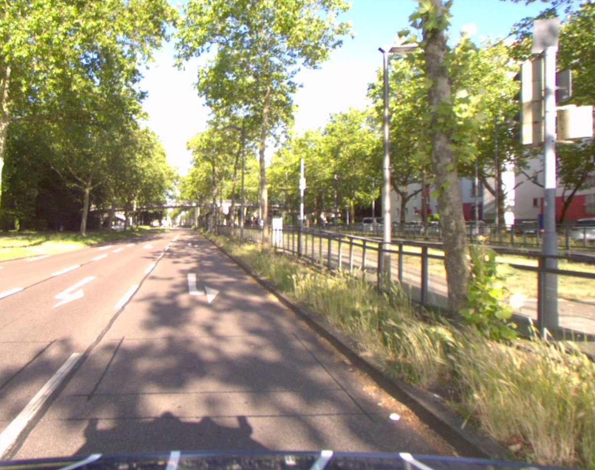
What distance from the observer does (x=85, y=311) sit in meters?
8.09

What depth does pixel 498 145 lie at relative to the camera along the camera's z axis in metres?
31.6

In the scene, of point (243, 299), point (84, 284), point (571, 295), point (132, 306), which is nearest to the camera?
point (571, 295)

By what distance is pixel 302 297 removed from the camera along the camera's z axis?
7.95 metres

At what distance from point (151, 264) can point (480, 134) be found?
1493 cm

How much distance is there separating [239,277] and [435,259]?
8319 mm

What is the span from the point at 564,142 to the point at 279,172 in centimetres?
5901

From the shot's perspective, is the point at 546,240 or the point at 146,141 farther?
the point at 146,141

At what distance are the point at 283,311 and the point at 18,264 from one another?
47.6 ft

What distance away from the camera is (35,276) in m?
13.0

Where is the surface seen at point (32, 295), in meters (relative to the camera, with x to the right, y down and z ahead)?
(-6.49, 1.50, 9.70)

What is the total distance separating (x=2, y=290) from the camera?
34.0 feet

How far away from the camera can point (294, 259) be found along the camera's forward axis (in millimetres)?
14484

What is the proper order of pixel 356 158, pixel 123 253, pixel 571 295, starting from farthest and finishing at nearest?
pixel 356 158, pixel 123 253, pixel 571 295

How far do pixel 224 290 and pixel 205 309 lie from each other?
2.44 m

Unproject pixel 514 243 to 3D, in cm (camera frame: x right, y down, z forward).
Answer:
(879, 36, 2287)

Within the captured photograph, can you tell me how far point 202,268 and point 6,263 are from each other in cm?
930

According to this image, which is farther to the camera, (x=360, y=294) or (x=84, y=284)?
(x=84, y=284)

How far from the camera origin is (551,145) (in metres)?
6.52

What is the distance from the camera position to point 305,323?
6902 mm

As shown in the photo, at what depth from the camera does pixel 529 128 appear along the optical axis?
673 centimetres

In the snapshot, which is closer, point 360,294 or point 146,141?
point 360,294

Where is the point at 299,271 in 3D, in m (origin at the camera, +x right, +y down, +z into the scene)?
(-0.14, 0.95, 11.99)
